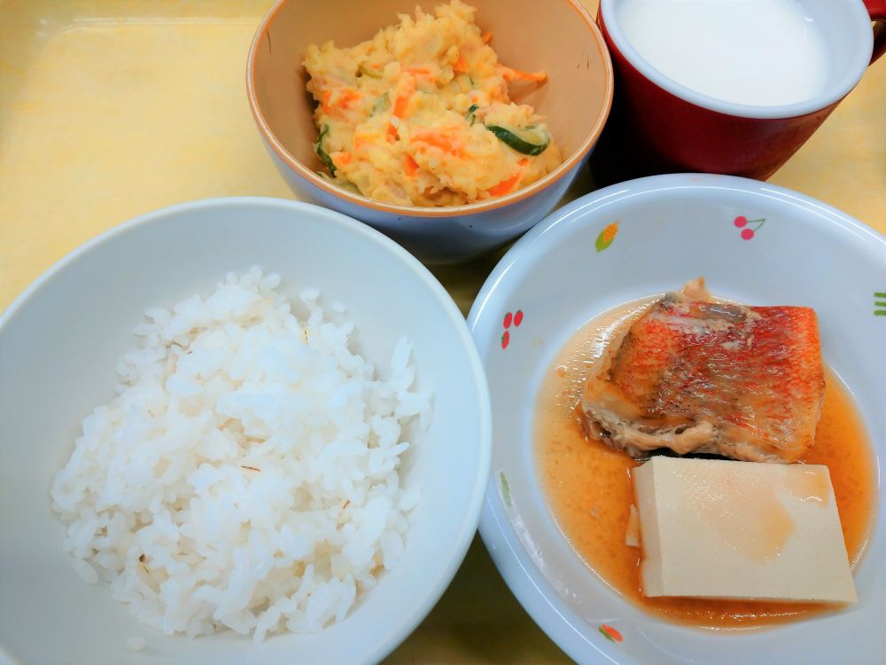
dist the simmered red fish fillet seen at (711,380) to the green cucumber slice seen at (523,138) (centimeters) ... 9.1
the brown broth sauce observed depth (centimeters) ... 24.7
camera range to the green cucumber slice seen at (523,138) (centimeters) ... 24.9
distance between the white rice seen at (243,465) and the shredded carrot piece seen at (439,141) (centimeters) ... 10.7
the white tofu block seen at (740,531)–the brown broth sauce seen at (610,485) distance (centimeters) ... 4.0
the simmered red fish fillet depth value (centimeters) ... 23.8
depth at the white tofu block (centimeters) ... 22.3
